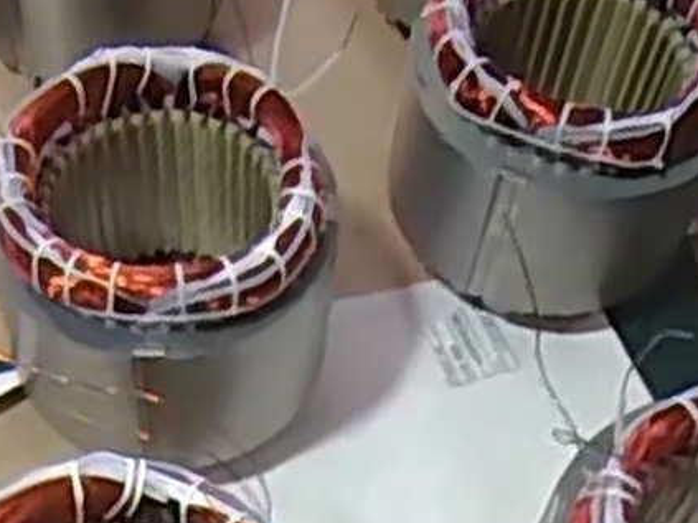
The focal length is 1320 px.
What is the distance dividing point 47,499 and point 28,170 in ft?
0.54

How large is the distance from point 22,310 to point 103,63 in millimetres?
121

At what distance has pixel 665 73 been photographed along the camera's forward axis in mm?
681

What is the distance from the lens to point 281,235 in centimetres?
54.3

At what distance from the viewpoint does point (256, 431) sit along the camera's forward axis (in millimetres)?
655

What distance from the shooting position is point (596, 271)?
2.198 ft

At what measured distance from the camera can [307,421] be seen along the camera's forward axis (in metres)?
0.67

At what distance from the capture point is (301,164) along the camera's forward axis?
563mm

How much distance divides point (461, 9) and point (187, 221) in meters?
0.17

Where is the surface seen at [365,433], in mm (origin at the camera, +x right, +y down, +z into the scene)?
(7, 87, 674)

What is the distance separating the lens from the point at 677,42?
26.11 inches

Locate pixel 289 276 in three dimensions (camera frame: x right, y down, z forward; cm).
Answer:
(-2.6, 0.6, 55.4)

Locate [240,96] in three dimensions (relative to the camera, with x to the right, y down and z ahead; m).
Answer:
(-0.050, -0.075, 0.593)

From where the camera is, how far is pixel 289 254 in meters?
0.54

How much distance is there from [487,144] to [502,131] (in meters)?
0.01

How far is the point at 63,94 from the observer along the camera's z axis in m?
0.59
